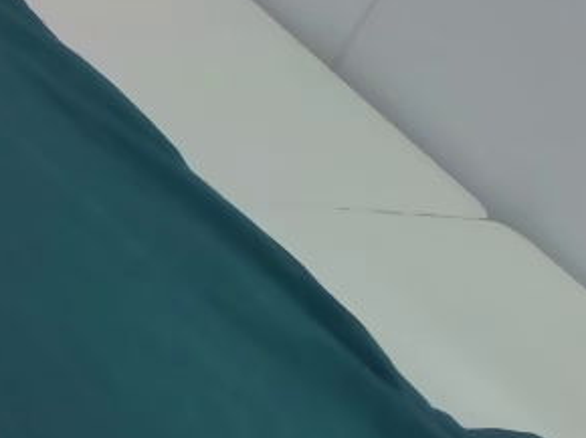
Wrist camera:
The surface at (348,216) or the surface at (184,330), which one's closer?
The surface at (184,330)

How much distance separates the camera from the surface at (548,396)? I need it in cm.
Around 66.2 cm

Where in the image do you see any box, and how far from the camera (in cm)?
Not visible

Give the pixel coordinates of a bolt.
Not in view

Point to a white table.
(463,291)

